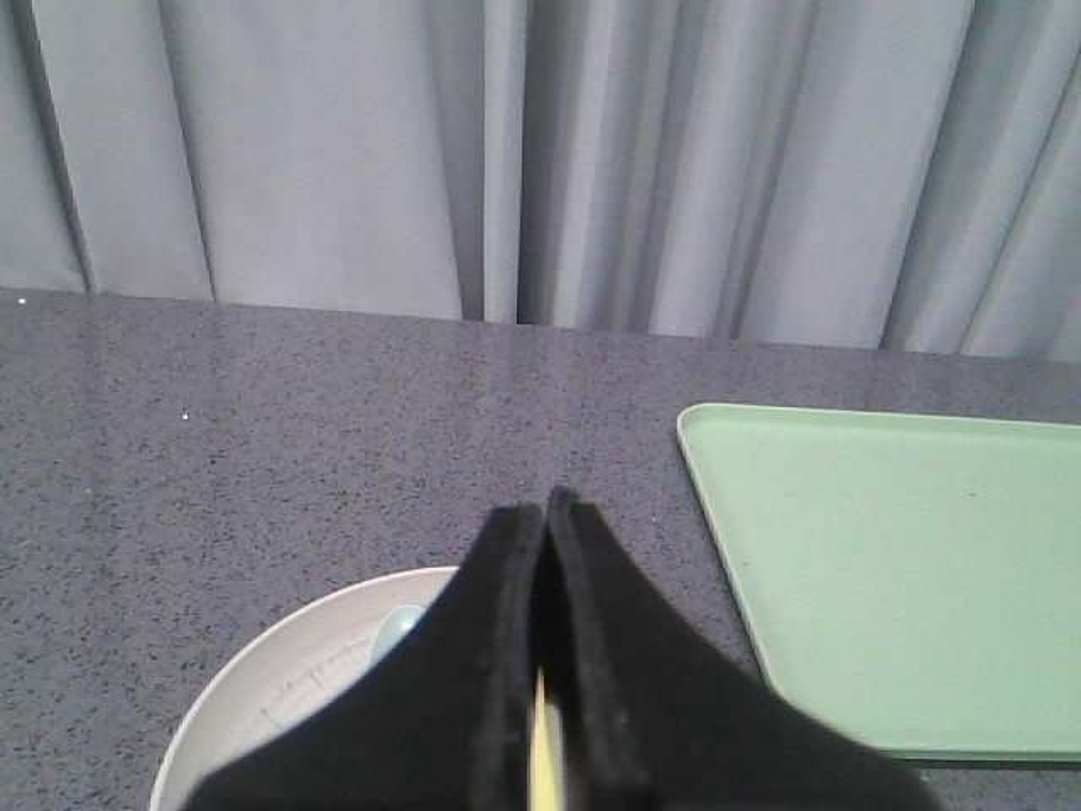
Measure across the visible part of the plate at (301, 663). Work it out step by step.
True size ≈ 12.6 cm
Edge pixels: (162, 761), (436, 568)
Size in the image = √((436 − 162)² + (761 − 568)²) = 335 px
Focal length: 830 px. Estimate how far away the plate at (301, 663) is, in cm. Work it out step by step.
Depth = focal length × true size ÷ size in the image = 830 × 12.6 ÷ 335 = 31.2 cm
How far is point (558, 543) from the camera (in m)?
0.107
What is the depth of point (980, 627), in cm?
39.6
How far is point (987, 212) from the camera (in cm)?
64.9
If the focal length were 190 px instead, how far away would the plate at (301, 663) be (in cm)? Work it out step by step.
Depth = focal length × true size ÷ size in the image = 190 × 12.6 ÷ 335 = 7.1 cm
